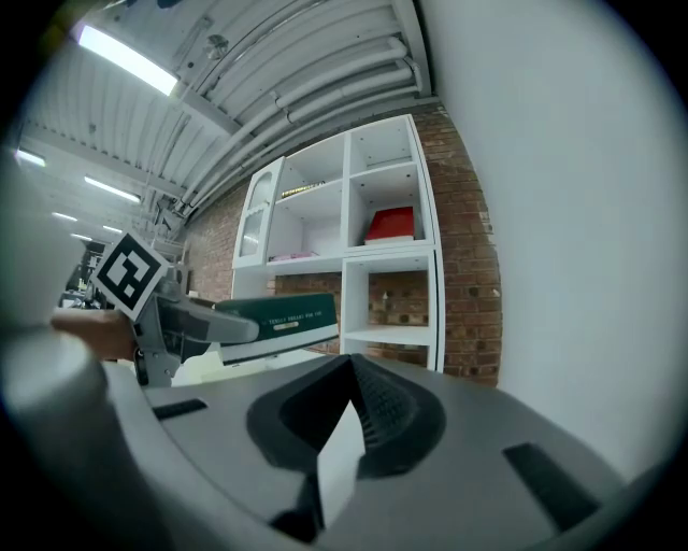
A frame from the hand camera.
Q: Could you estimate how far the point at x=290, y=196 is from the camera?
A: The point at x=290, y=196 appears at a camera distance of 71 cm.
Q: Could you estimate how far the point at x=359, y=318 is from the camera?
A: The point at x=359, y=318 appears at a camera distance of 61 cm.
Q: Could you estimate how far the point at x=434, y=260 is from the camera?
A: The point at x=434, y=260 appears at a camera distance of 42 cm.
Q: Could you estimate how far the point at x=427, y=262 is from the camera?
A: The point at x=427, y=262 appears at a camera distance of 49 cm.
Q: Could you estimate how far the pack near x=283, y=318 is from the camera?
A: The pack near x=283, y=318 appears at a camera distance of 19 cm.
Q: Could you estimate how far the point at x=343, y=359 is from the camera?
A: The point at x=343, y=359 appears at a camera distance of 10 cm.
